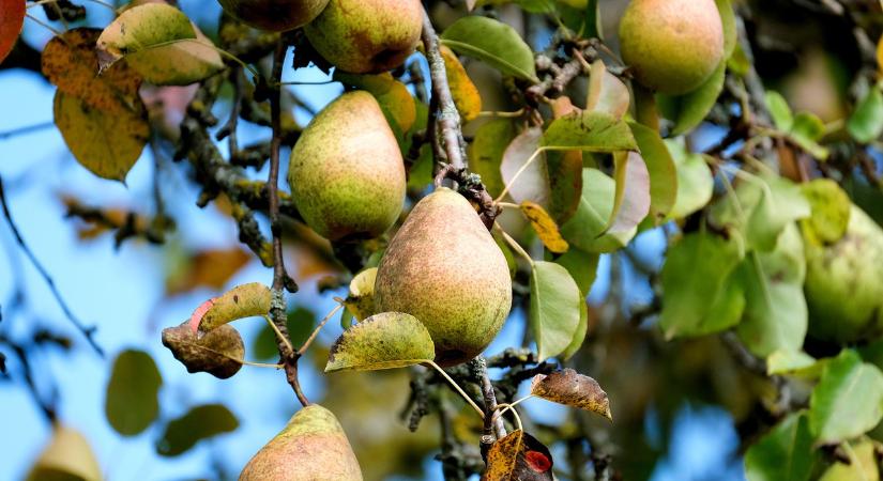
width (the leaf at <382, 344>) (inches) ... 1.0
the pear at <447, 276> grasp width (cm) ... 6.2
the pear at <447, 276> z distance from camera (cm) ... 75.0
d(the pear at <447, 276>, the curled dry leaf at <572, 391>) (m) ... 0.081
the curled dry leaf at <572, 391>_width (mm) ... 16
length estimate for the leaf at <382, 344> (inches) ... 1.8
